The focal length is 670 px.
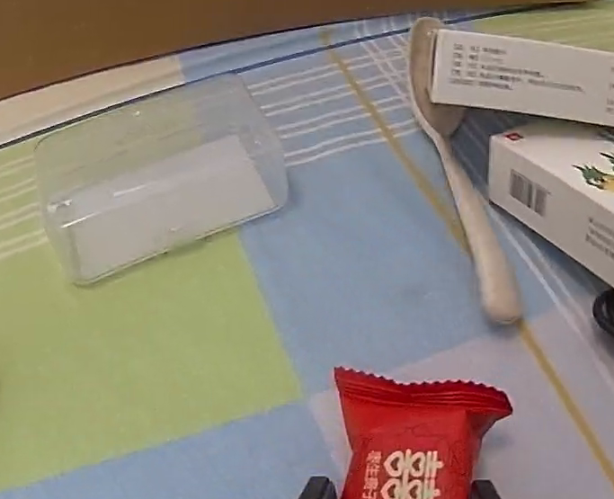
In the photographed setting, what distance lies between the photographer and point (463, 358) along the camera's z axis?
19.3 centimetres

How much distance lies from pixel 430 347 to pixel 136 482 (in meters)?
0.095

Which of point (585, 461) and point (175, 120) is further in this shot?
point (175, 120)

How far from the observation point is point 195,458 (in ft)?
0.587

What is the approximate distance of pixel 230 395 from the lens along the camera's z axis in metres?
0.192

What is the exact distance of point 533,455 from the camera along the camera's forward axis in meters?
0.170

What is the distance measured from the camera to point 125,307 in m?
0.217

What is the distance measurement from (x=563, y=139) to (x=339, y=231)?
8.2 centimetres

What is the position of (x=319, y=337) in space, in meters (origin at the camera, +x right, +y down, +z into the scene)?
(0.004, 0.027, 0.202)

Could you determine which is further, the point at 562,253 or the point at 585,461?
the point at 562,253

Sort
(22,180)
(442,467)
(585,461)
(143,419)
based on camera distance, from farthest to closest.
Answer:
(22,180), (143,419), (585,461), (442,467)

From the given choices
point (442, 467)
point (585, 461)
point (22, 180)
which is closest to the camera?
point (442, 467)

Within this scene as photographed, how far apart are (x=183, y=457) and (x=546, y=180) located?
0.136m

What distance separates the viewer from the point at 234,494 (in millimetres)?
171

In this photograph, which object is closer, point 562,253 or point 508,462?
point 508,462

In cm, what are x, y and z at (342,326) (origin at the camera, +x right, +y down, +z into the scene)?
(1.1, 2.4, 20.4)

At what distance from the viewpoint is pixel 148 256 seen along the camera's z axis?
0.751 ft

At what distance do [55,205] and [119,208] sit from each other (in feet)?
0.097

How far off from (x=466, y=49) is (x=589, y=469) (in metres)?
0.133

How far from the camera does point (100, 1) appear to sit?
0.914 feet

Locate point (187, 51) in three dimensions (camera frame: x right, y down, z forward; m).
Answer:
(-0.059, -0.096, 0.312)

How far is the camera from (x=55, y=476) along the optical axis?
0.179 m
